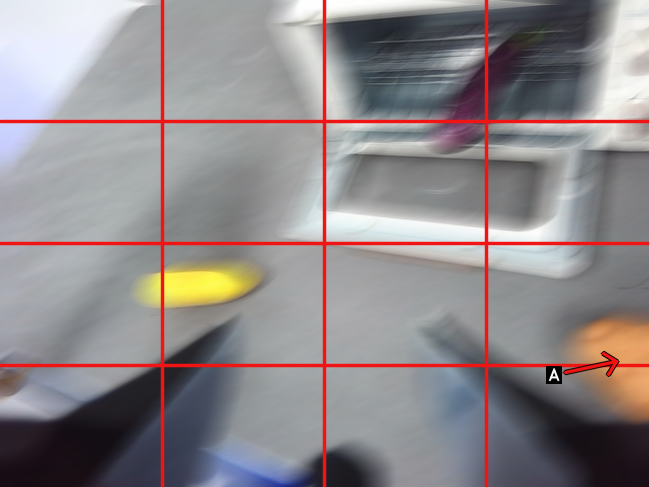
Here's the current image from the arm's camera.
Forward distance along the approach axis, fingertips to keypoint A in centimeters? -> 18.6
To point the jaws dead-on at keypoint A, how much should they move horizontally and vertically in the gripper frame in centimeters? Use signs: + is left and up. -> -21.4, -13.8
